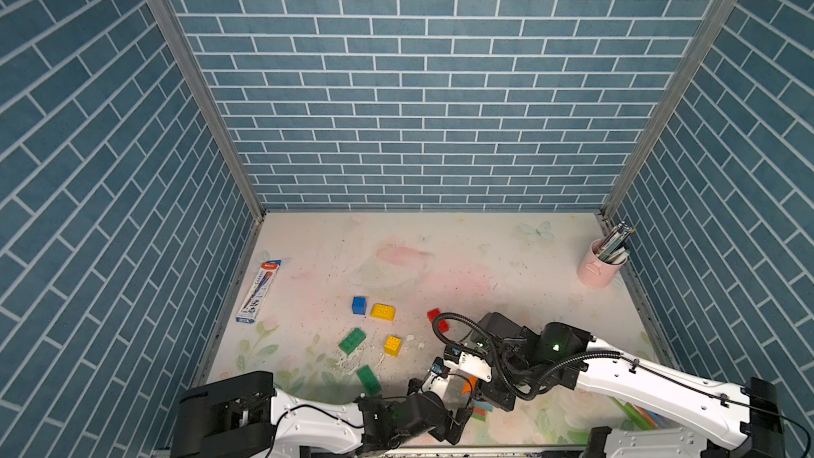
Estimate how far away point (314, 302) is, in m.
1.008
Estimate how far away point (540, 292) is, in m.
1.038
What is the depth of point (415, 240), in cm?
115.4
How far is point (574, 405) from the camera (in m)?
0.849
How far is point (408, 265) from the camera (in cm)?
109.9
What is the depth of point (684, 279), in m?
0.923
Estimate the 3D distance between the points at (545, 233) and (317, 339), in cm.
76.7
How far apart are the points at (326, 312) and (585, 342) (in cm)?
68.4
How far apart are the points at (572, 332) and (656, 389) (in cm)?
11.7
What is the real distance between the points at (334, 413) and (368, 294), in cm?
50.6
